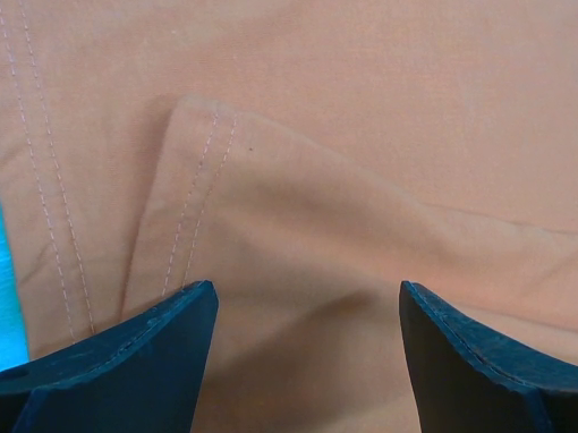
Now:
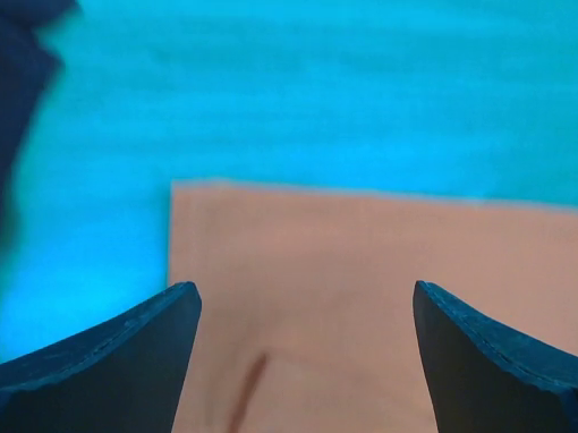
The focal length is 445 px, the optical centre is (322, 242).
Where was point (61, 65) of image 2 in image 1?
out of view
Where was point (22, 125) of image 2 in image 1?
out of view
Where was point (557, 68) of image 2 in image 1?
out of view
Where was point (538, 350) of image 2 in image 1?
on the gripper
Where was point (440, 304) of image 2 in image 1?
on the gripper
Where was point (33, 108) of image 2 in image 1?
out of view
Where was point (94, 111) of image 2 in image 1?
out of view
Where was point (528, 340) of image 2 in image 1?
on the gripper
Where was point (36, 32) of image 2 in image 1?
out of view
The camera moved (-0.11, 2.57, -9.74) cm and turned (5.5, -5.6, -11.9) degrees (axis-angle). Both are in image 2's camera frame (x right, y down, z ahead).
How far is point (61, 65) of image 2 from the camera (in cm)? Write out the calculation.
In image 1: out of view, so can't triangulate
Depth by eye ≈ 22.8 cm
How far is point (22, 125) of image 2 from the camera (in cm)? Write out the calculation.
In image 1: out of view, so can't triangulate
Depth by eye ≈ 21.6 cm
